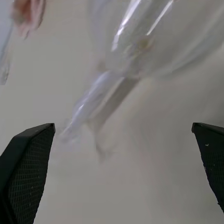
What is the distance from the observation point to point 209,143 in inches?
3.52

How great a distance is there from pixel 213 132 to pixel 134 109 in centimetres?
8.3

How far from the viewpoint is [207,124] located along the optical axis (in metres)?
0.096

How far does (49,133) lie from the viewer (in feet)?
0.303

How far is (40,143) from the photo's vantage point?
0.262 feet

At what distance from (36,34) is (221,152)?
1.243 feet

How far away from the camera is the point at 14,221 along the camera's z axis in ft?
0.196

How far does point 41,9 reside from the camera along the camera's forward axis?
1.179 ft

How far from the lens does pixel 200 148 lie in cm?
9.7

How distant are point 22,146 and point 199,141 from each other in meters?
0.077

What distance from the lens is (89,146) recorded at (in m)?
0.205

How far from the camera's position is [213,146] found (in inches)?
3.39

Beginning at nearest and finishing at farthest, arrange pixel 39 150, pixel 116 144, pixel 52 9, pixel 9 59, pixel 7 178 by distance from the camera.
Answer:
pixel 7 178, pixel 39 150, pixel 116 144, pixel 52 9, pixel 9 59

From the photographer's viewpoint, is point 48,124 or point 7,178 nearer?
point 7,178

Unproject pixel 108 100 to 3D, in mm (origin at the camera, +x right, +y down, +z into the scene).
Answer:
(-3, -11, 189)

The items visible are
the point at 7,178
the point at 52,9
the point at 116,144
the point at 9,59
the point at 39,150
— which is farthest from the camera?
the point at 9,59

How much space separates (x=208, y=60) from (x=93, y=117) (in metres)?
0.116

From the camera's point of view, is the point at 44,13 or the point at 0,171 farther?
the point at 44,13

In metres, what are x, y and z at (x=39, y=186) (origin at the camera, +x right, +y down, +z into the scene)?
(-0.028, 0.029, 0.078)

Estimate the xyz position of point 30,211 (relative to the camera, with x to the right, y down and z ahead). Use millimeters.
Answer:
(-28, 34, 69)

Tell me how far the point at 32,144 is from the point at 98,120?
127mm

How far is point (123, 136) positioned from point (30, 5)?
334 mm
